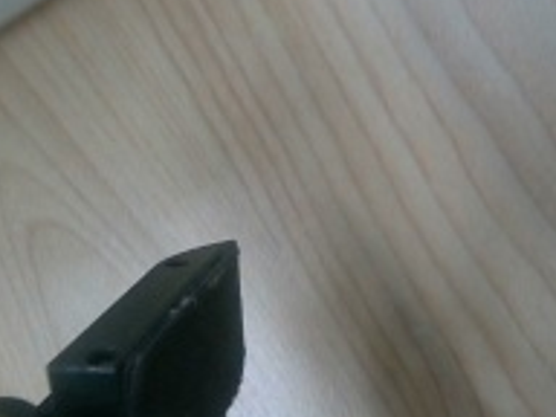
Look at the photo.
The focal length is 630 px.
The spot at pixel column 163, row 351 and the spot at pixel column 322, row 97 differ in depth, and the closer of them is the spot at pixel column 163, row 351.
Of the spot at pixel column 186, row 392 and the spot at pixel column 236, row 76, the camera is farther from the spot at pixel column 236, row 76.
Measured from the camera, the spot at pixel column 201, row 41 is 0.156m away.
